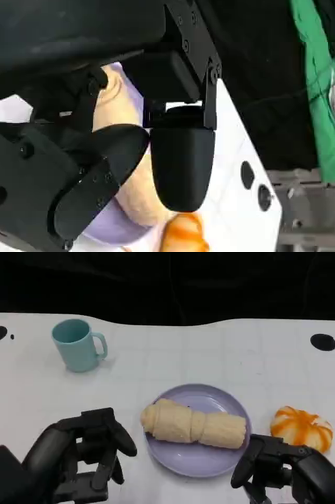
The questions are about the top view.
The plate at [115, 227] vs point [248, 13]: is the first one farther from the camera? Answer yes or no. no
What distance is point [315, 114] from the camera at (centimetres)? 94.4
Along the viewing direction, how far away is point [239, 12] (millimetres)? 915
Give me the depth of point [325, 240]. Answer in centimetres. 121.1
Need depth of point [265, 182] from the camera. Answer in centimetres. 75.1
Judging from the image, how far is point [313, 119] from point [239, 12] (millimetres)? 356
